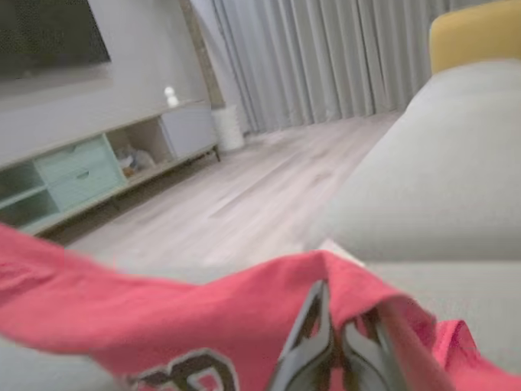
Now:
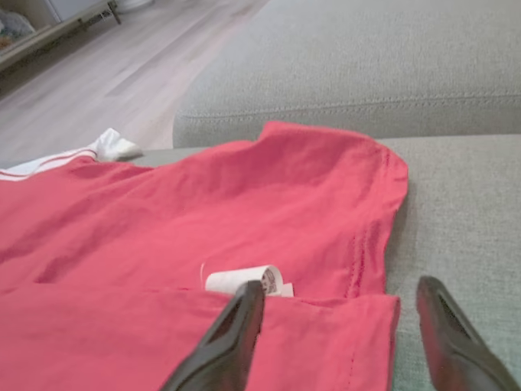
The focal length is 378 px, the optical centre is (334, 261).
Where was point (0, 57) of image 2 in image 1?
[128, 183]
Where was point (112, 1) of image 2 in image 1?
[216, 145]
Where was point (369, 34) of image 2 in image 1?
[455, 189]
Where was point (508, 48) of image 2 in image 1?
out of view
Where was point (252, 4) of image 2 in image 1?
[328, 149]
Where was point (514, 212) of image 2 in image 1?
out of view
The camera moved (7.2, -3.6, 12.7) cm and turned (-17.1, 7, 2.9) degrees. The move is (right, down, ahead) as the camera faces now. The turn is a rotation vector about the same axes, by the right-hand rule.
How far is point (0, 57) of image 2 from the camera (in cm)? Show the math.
Match in image 1: (128, 183)
Lens distortion: too large to triangulate
Depth ≈ 176.5 cm
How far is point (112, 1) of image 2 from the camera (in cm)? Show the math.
Match in image 1: (216, 145)
Lens distortion: too large to triangulate
Depth ≈ 242.2 cm
